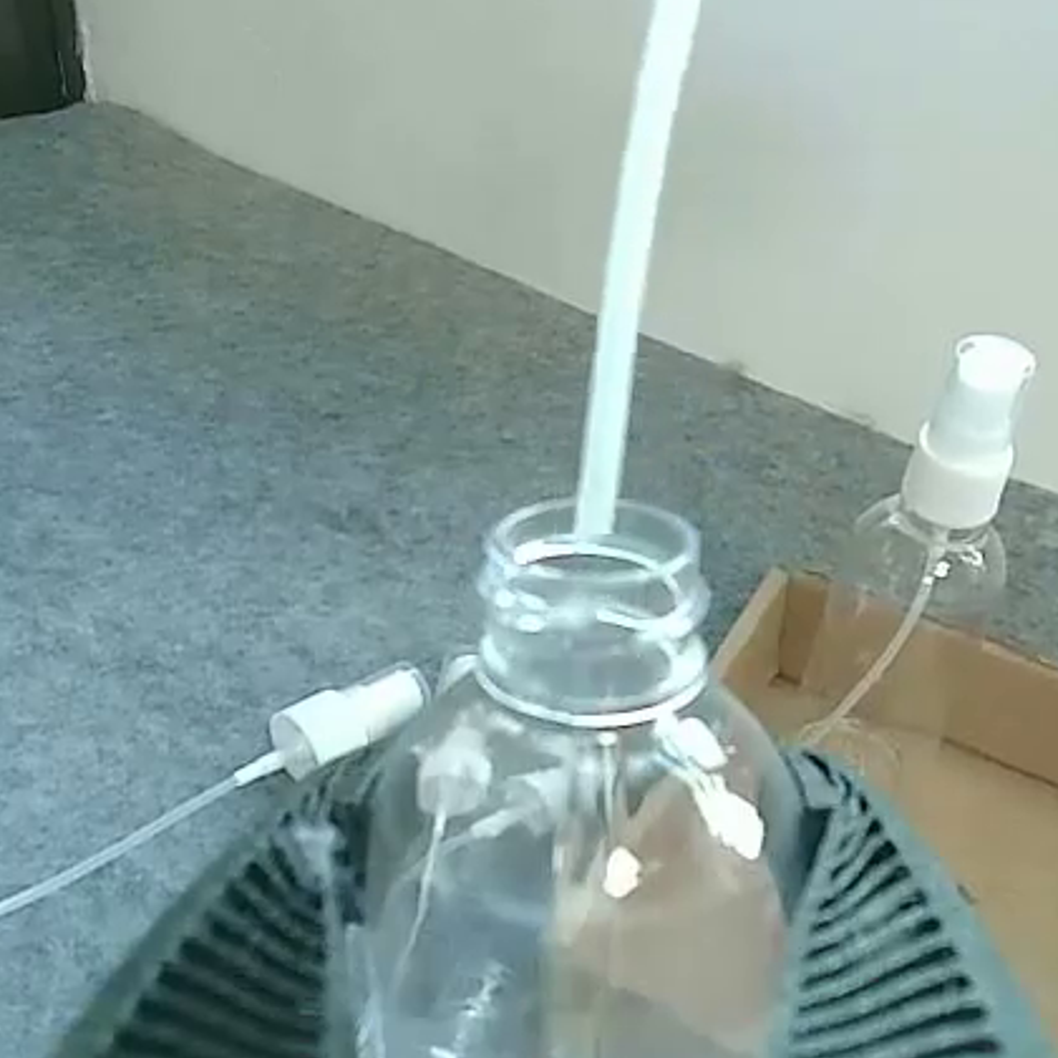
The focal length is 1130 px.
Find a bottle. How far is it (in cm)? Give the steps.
Position in the image: (588, 867)
Edges: (371, 831), (797, 831)
Size in pixels = 797 - 371 = 426 px
Actual size: about 3.9 cm
Distance = focal length * actual size / size in pixels = 1130 * 3.9 / 426 = 10.3 cm
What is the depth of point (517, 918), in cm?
9.8
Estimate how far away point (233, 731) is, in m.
0.322
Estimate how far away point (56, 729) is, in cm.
31.5
